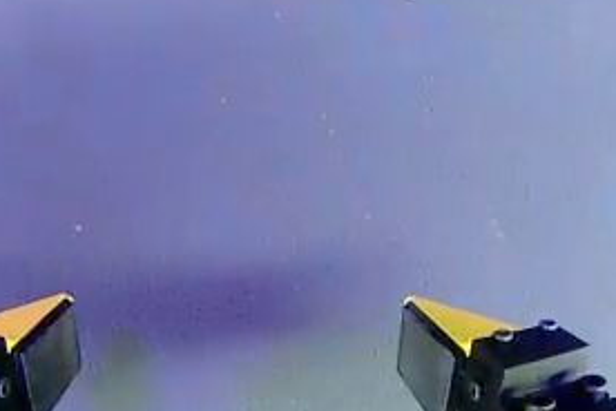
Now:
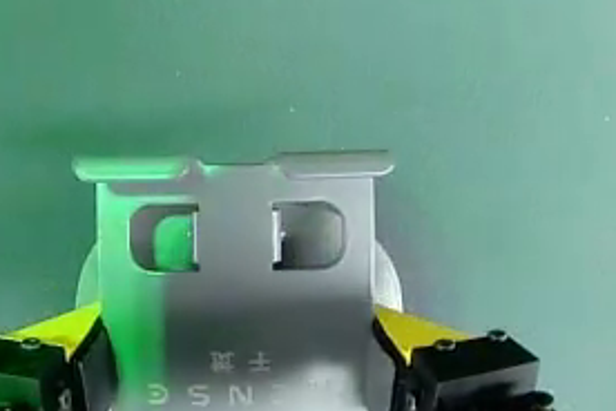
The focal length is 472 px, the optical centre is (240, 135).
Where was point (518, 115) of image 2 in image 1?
out of view
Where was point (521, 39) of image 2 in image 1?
out of view
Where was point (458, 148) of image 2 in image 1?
out of view
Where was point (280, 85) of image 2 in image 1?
out of view
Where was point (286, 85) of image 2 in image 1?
out of view
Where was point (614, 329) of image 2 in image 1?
out of view
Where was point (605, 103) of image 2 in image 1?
out of view
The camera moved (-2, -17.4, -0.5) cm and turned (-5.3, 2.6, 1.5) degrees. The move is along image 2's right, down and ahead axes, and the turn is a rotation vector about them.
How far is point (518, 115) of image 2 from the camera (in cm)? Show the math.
Match in image 1: out of view, so can't triangulate
Depth ≈ 15.5 cm
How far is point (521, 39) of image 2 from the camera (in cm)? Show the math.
Match in image 1: out of view, so can't triangulate
Depth ≈ 15.5 cm
